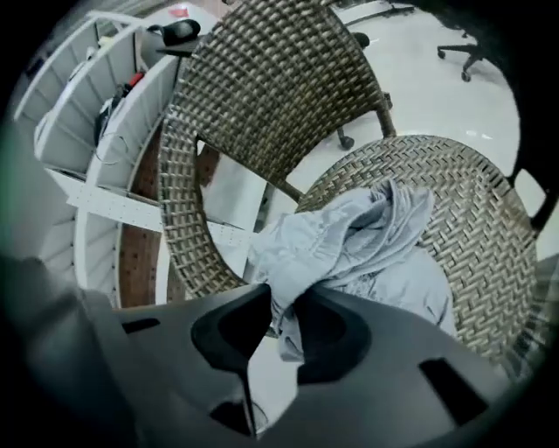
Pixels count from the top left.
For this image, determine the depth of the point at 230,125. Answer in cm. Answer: 17.1 centimeters
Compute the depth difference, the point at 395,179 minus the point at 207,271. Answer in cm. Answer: -3.3 centimeters
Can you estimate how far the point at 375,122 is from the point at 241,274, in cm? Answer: 120.7 centimeters
